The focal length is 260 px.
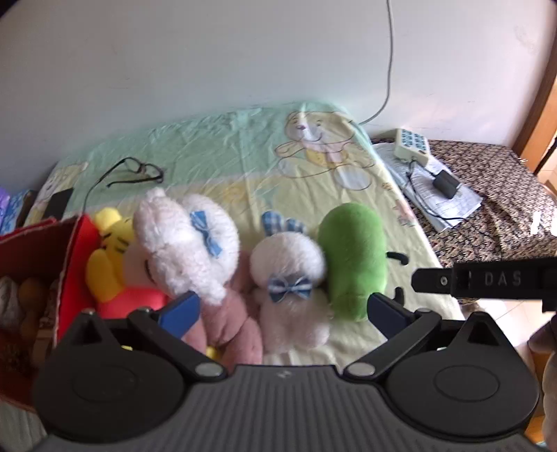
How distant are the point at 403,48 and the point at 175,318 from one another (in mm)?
698

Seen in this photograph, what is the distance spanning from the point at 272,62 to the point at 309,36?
0.332ft

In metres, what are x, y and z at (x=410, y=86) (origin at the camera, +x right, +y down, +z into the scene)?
(0.334, -0.394, 0.563)

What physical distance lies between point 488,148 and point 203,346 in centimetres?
108.6

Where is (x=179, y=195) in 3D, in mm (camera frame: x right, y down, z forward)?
(-171, -58, 382)

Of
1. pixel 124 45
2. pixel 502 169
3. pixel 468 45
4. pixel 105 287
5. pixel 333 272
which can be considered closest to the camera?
pixel 105 287

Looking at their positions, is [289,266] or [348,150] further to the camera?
[348,150]

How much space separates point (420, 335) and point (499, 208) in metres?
0.725

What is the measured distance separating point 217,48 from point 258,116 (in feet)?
0.596

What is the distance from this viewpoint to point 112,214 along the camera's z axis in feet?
0.749

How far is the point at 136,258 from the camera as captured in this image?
8.03 inches

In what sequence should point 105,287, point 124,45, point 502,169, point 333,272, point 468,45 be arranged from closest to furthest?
point 105,287 < point 333,272 < point 124,45 < point 468,45 < point 502,169

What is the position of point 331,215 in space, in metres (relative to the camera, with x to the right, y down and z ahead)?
(0.047, -0.018, 0.274)

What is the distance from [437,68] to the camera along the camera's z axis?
514mm

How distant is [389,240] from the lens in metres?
0.330

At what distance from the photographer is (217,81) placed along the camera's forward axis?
0.484 meters

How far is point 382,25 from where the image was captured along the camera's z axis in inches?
16.49

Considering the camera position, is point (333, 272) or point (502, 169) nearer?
point (333, 272)

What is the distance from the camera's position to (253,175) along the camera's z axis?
0.409m

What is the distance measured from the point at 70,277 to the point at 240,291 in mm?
164

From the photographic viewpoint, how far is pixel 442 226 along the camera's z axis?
489 millimetres

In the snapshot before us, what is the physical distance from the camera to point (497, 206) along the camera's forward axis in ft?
1.791

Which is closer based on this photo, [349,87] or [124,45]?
[124,45]
